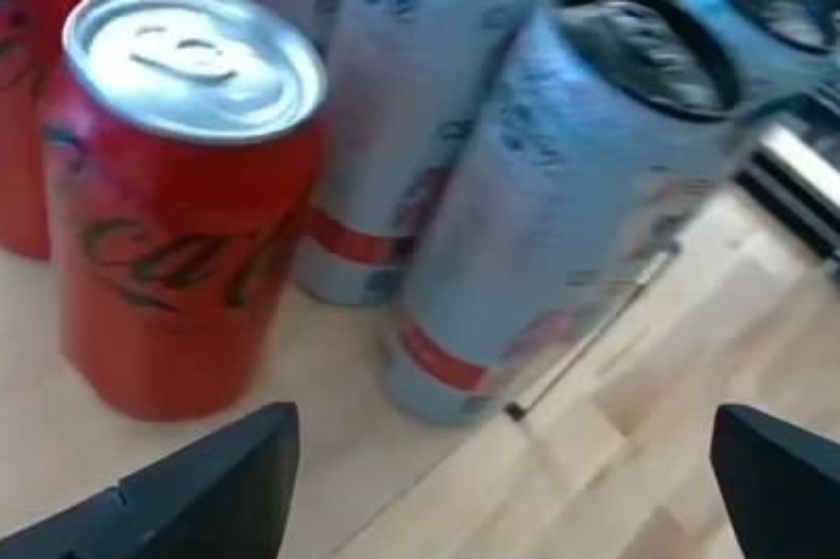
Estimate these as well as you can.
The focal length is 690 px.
Operator: in the image, relative to the raspberry can seen at (x=589, y=165), is the red can seen at (x=186, y=89) left or right?
(a) right (b) left
Robot: (b)
Operator: Is the 0.04m finger gap wide enough to fit the raspberry can seen at (x=589, y=165)?
(a) No (b) Yes
Robot: (a)
